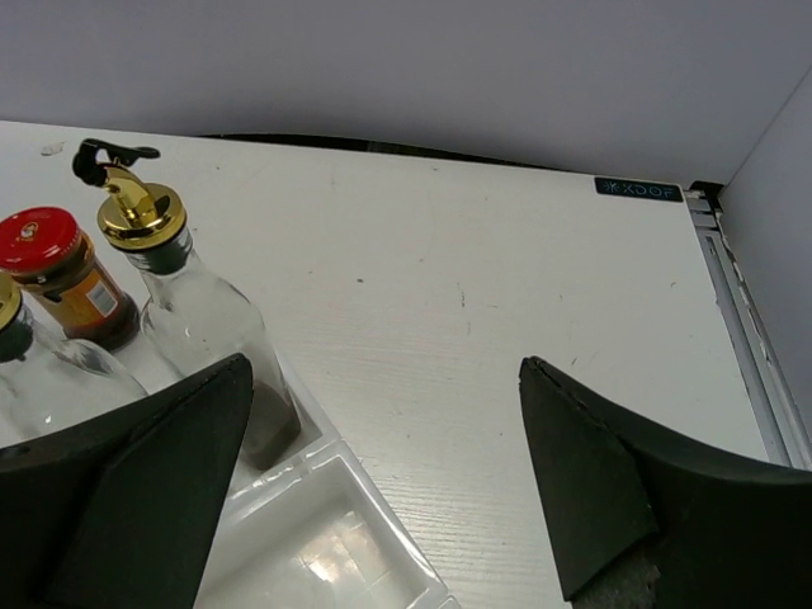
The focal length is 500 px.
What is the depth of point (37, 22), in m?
0.59
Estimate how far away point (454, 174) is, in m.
0.64
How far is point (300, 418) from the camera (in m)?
0.39
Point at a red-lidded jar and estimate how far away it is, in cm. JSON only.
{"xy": [46, 253], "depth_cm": 37.4}
